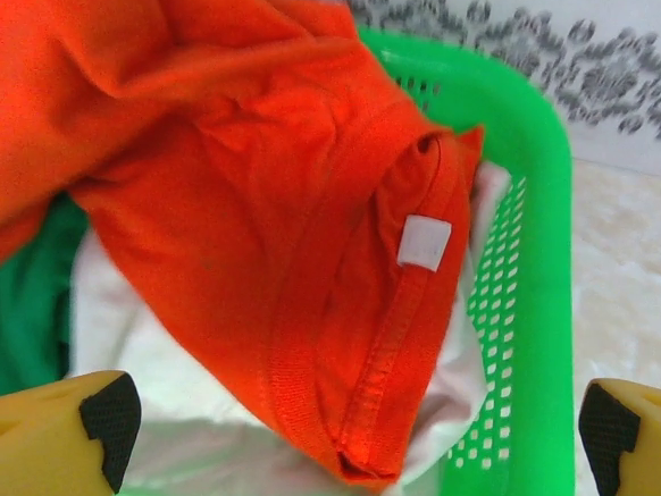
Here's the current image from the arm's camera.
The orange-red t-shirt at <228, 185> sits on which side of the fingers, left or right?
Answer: left
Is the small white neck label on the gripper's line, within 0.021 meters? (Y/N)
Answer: N
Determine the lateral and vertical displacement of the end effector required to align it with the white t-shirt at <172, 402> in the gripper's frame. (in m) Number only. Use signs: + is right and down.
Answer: -0.069, 0.056
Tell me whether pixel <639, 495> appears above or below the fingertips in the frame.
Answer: below
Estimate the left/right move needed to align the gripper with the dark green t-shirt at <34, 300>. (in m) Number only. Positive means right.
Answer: -0.118
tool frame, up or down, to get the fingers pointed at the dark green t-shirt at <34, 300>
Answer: down
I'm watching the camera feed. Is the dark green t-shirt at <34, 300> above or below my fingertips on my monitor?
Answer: above
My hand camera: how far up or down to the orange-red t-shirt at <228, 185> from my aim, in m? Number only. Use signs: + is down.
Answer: -0.008
